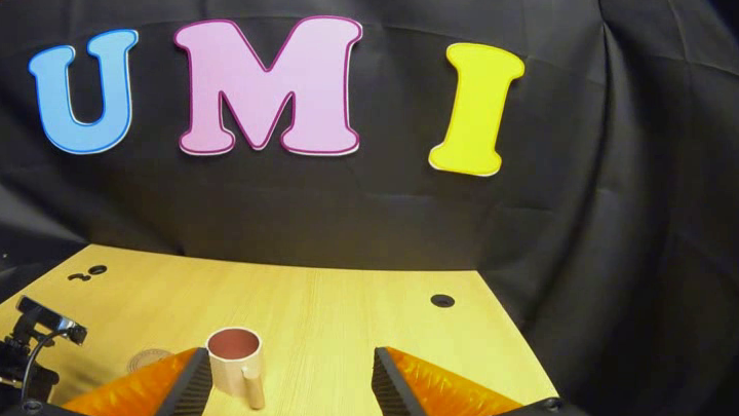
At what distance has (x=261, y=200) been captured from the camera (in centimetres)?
66.0

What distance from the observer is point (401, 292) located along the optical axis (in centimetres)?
69.9

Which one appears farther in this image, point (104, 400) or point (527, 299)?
point (527, 299)

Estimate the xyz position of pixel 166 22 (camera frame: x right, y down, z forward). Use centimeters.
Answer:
(-37.1, -42.8, 46.0)

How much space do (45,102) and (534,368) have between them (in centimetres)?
118.4

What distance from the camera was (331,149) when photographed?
2.057ft

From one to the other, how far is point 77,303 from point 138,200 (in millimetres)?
315

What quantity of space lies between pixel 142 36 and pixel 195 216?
473 millimetres

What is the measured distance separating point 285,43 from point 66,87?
0.506 metres

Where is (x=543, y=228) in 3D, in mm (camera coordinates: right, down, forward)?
(452, 57, 760)

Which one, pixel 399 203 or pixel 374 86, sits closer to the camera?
pixel 374 86

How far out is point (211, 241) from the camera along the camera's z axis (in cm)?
70.7

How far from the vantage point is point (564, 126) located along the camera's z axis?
66.5 centimetres

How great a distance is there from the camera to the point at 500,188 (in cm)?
70.7

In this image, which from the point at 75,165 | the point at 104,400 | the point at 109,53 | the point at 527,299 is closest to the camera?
the point at 104,400

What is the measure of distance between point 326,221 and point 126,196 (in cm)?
48.0

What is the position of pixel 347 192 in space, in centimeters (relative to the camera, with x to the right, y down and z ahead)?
(-4.4, -3.6, 67.3)

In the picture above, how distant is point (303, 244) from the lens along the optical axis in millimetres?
724

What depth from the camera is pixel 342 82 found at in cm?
57.9

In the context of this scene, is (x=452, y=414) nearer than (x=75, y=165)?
Yes

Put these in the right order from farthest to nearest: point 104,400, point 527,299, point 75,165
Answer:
point 527,299 > point 75,165 > point 104,400

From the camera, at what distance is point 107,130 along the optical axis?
520mm

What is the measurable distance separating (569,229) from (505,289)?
0.799ft
